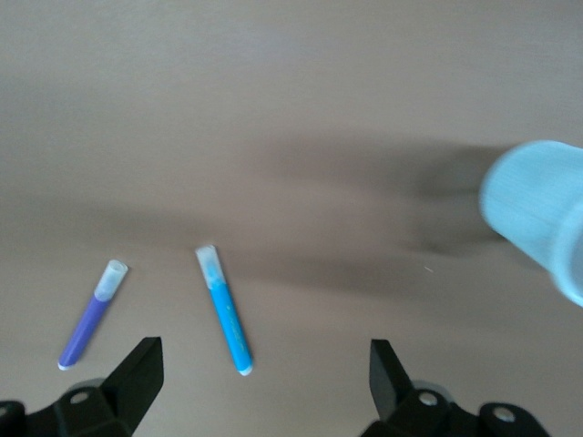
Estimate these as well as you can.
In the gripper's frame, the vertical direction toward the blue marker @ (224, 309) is down.
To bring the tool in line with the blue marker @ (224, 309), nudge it left.
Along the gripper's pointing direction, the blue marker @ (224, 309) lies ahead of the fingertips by 5.7 inches.
